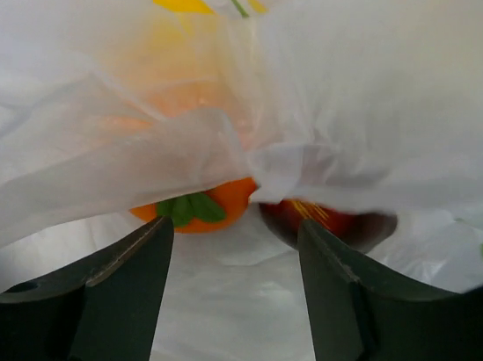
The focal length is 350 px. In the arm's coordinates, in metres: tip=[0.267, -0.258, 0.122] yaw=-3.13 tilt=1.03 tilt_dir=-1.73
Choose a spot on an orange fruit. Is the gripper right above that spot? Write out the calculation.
Orange fruit: at (203, 211)
Going straight down, the gripper lands at: (214, 225)
Gap right in the picture ≈ -0.007 m
Gap up in the picture ≈ 0.008 m
Picture right, in the arm's axes = (cos(yaw), sin(yaw)) = (cos(-3.13), sin(-3.13)) = (-1.000, -0.012)
Picture up, in the arm's axes = (-sin(yaw), cos(yaw)) = (0.012, -1.000)
Move = gap right · picture right + gap up · picture up = -0.007 · (-1.000, -0.012) + 0.008 · (0.012, -1.000) = (0.007, -0.008) m
Goal = tip + move = (0.267, -0.258) + (0.007, -0.008) = (0.274, -0.266) m
Length of the move = √(0.007² + (-0.008)²) = 0.011 m
Lined up (within 0.02 m)? 0.011 < 0.02, so yes
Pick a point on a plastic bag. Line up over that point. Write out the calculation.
Plastic bag: at (366, 83)
Going straight down, the gripper lands at: (214, 225)
Gap right in the picture ≈ 0.117 m
Gap up in the picture ≈ 0.109 m
Picture right, in the arm's axes = (cos(yaw), sin(yaw)) = (cos(-3.13), sin(-3.13)) = (-1.000, -0.012)
Picture up, in the arm's axes = (-sin(yaw), cos(yaw)) = (0.012, -1.000)
Move = gap right · picture right + gap up · picture up = 0.117 · (-1.000, -0.012) + 0.109 · (0.012, -1.000) = (-0.116, -0.110) m
Goal = tip + move = (0.267, -0.258) + (-0.116, -0.110) = (0.151, -0.368) m
Length of the move = √((-0.116)² + (-0.110)²) = 0.160 m
Already lined up (within 0.02 m)? 0.160 ≥ 0.02, so no
